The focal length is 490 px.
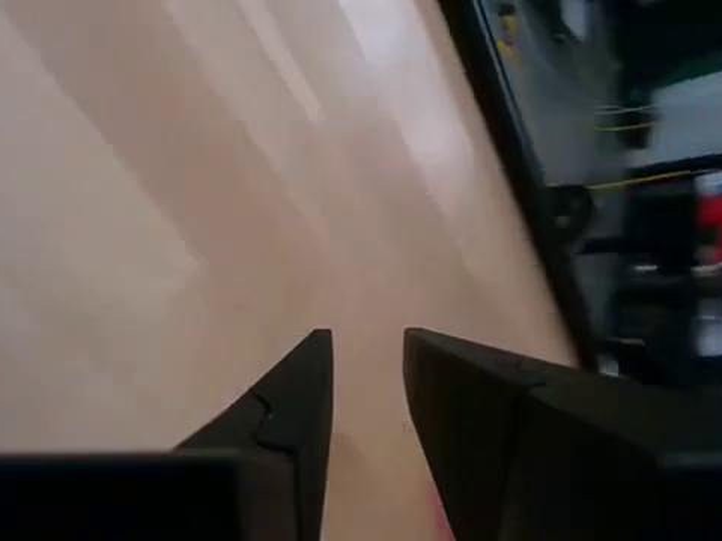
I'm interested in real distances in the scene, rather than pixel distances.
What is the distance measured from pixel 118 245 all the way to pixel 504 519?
12.9cm

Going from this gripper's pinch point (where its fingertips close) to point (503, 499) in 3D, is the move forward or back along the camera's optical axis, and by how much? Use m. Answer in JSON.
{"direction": "back", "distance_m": 0.046}

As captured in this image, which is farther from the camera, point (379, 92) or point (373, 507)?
point (379, 92)

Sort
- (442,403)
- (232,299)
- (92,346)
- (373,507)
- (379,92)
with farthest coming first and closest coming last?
(379,92) > (373,507) > (232,299) > (92,346) > (442,403)

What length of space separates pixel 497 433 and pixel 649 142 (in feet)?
15.22

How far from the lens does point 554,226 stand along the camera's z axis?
0.43 metres

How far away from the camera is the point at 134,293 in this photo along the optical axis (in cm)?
14.2

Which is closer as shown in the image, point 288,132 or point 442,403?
point 442,403

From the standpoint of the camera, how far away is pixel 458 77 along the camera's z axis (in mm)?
335

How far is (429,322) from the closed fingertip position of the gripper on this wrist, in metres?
0.18

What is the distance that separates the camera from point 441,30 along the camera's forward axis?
0.32m

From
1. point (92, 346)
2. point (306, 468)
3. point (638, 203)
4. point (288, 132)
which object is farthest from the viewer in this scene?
point (638, 203)

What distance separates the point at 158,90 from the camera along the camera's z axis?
15.9cm

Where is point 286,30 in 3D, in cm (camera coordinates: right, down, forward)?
(-3.2, -10.4, 20.9)

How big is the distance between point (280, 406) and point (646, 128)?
15.360ft

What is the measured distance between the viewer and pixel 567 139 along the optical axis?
3.35 m

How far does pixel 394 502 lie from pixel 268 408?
20.7cm

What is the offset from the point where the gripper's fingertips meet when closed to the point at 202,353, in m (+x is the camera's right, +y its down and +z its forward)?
(-0.055, 0.009, 0.048)

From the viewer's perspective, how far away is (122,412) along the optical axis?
13.5 centimetres

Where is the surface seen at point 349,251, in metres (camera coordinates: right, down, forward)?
(-0.006, -0.009, 0.233)

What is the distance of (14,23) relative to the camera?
4.96 inches

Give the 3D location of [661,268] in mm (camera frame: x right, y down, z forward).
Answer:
(1790, -14, 3037)

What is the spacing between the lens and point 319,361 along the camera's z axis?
3.38 inches

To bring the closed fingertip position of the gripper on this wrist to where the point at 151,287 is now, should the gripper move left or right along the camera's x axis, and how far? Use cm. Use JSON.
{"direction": "left", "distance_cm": 6.8}

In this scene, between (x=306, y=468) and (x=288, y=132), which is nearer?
(x=306, y=468)

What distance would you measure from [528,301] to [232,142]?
0.30 metres

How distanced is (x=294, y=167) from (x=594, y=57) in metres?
4.12
